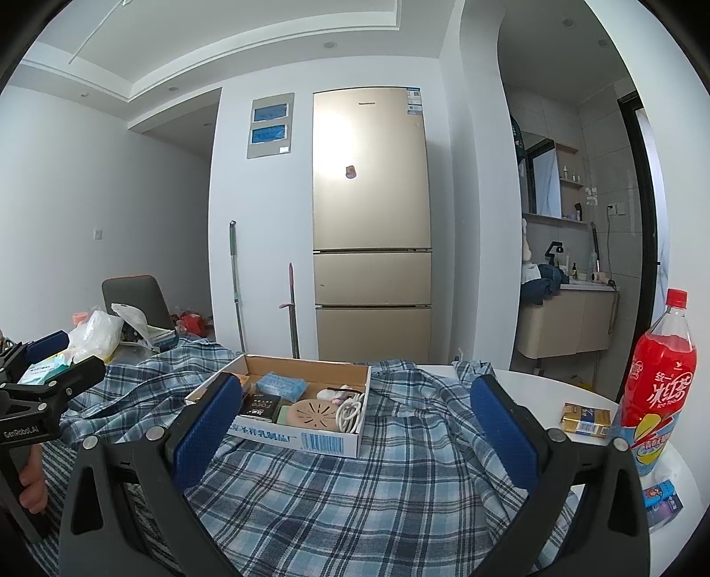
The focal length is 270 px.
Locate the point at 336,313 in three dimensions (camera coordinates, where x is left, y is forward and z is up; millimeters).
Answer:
(79, 1228, -74)

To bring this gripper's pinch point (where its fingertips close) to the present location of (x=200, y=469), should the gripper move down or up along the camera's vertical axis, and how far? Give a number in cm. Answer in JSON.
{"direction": "down", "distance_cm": 1.9}

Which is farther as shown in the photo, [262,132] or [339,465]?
[262,132]

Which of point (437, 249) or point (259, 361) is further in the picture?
point (437, 249)

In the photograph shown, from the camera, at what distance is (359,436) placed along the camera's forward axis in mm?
278

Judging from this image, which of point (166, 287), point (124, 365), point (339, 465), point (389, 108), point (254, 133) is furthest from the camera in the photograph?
point (166, 287)

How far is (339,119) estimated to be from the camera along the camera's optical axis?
3.523 feet

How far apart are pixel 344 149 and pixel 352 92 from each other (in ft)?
1.077

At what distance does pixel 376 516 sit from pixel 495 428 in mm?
191

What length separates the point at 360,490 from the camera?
0.738 ft

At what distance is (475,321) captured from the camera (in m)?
1.270

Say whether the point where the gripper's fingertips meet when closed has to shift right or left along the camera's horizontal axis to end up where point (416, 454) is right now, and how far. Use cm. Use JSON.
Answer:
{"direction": "right", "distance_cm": 7.1}

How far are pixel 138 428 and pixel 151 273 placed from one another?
3.011m

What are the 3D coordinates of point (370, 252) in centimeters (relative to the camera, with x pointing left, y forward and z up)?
(-7.3, 116.8, 18.9)

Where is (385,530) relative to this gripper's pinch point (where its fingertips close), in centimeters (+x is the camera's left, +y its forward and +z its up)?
(-2.6, 4.2, -16.7)

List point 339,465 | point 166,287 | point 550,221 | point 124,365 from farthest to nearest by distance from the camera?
point 166,287
point 550,221
point 124,365
point 339,465

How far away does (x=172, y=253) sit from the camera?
2.787m

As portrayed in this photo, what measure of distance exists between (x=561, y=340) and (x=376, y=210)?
4.045 feet

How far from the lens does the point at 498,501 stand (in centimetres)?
16.6

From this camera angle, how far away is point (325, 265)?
119.8 centimetres

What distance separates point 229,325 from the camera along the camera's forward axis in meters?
1.844

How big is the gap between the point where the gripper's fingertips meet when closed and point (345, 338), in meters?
1.125

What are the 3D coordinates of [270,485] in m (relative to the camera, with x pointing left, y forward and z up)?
(0.087, 0.225, -0.197)

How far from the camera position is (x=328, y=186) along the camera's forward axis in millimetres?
1137

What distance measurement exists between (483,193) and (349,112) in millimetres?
742

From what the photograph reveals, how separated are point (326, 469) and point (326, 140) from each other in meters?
1.238

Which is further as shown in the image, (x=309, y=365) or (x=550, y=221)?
(x=550, y=221)
